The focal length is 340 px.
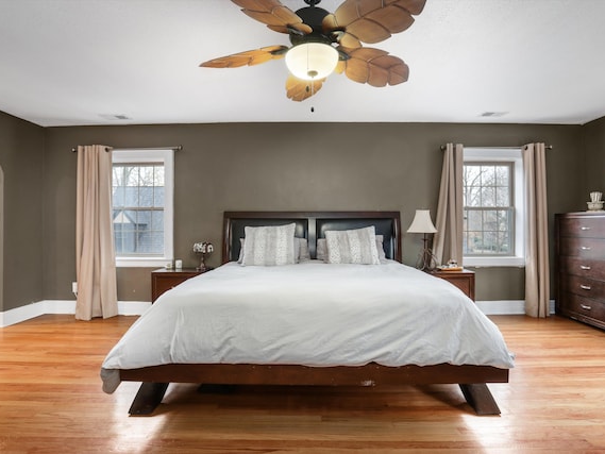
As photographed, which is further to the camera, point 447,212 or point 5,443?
point 447,212

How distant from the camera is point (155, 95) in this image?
3.47 meters

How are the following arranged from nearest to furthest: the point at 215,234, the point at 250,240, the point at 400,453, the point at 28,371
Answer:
the point at 400,453 → the point at 28,371 → the point at 250,240 → the point at 215,234

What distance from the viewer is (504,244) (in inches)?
177

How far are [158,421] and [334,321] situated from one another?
1169 millimetres

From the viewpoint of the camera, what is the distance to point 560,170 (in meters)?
4.29

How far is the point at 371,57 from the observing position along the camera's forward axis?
196cm

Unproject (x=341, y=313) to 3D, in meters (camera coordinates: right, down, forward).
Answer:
(0.23, 0.51, 2.00)

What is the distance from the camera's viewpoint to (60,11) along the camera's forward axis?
2.11m

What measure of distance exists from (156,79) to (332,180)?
7.27ft

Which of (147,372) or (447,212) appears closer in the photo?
(147,372)

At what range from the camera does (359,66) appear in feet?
6.77

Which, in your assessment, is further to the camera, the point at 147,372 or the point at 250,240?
the point at 250,240

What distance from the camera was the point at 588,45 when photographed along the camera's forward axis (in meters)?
2.40

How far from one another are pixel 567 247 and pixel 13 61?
582 cm

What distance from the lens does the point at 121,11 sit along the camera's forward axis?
2.09 metres

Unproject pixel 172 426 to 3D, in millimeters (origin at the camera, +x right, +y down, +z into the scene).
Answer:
(-728, 1126, 1946)

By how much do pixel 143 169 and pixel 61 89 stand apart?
4.70ft

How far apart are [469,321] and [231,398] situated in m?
1.58

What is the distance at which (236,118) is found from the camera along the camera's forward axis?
4241 millimetres

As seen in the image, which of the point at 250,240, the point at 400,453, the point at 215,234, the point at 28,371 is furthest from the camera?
the point at 215,234

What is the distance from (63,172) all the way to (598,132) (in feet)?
22.2

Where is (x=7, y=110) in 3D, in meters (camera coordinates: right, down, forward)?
(-3.29, -1.31, 3.93)
